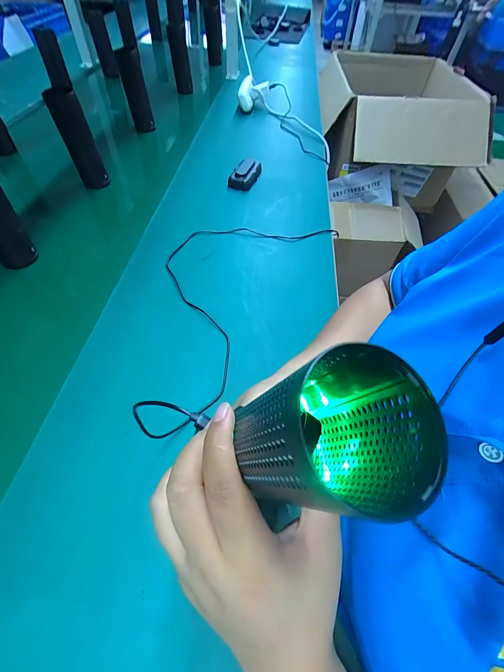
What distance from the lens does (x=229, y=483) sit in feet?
0.463

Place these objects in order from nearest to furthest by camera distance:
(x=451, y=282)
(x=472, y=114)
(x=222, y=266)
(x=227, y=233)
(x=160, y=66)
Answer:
(x=451, y=282) → (x=222, y=266) → (x=227, y=233) → (x=472, y=114) → (x=160, y=66)

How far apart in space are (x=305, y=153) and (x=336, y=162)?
1.072 ft

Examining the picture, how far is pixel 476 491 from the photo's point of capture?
0.512 feet

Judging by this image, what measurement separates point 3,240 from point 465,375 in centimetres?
60.9

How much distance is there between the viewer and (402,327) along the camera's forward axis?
24.7 cm

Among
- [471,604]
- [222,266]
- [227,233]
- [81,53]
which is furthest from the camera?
[81,53]

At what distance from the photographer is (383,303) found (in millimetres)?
374

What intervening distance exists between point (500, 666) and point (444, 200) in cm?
134.0

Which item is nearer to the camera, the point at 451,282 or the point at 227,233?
the point at 451,282

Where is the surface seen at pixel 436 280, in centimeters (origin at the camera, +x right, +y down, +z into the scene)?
(14.5, -4.4, 24.2)

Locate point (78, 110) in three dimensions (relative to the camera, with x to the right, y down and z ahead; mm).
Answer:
(-327, -425, 578)

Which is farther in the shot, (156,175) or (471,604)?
(156,175)

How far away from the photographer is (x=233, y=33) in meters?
1.029

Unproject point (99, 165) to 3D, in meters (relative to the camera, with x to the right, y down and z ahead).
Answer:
(-0.317, -0.355, 0.637)

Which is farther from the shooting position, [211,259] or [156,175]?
[156,175]

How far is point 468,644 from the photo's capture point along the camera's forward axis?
138mm

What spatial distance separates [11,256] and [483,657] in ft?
2.146

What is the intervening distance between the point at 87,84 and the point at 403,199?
125.7 centimetres

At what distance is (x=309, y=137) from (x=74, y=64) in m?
1.001

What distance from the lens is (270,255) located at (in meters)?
0.530

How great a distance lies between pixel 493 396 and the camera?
16.4cm

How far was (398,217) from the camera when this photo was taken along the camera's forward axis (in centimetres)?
94.2
